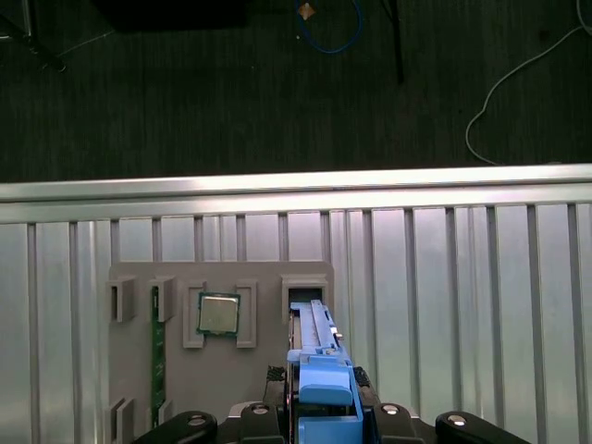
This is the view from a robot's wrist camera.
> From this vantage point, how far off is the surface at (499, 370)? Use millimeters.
around 343 millimeters
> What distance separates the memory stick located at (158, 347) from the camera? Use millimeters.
around 317 millimeters
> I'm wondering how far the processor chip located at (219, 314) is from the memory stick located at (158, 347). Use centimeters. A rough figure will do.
around 6 centimeters
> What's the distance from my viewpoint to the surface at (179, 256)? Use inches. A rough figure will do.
around 13 inches
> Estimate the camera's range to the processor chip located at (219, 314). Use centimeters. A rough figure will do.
around 32 centimeters
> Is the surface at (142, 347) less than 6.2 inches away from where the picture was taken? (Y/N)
N
